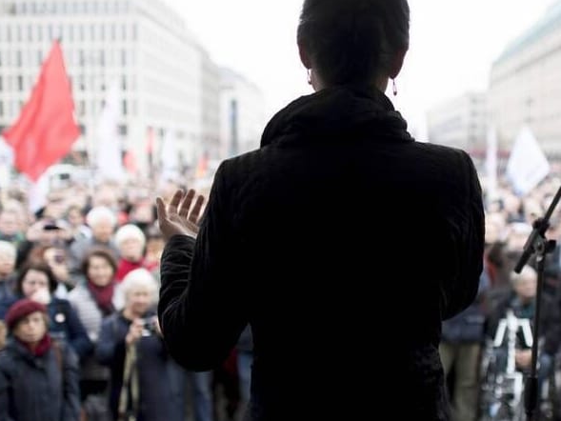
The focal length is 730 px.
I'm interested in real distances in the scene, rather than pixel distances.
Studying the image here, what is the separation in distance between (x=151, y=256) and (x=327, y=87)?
19.4 ft

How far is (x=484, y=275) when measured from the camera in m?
7.15

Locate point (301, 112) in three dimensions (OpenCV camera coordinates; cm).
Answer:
(4, -18, 139)

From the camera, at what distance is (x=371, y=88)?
57.4 inches

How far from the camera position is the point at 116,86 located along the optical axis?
1676 cm

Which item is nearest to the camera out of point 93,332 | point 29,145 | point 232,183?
point 232,183

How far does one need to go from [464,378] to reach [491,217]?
2.30m

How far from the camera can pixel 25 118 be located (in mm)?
10229

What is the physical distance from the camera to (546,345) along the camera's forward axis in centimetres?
642

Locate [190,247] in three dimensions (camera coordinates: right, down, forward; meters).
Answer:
(-0.20, 0.08, 1.64)

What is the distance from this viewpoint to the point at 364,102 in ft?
4.62

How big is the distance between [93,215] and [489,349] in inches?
172

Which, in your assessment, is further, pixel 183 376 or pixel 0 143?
pixel 0 143

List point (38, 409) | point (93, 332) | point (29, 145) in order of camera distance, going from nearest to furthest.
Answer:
point (38, 409) < point (93, 332) < point (29, 145)

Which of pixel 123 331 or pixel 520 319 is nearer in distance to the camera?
pixel 123 331

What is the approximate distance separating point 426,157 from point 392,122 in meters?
0.09

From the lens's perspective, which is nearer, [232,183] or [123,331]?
[232,183]

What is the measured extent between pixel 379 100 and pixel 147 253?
21.1 feet

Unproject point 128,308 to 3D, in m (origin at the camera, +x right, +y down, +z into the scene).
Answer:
(-1.10, 0.71, 5.34)

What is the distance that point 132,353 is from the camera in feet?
17.0

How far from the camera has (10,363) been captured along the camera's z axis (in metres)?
4.66

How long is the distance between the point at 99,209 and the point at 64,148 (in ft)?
7.83

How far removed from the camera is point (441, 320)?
4.87 ft
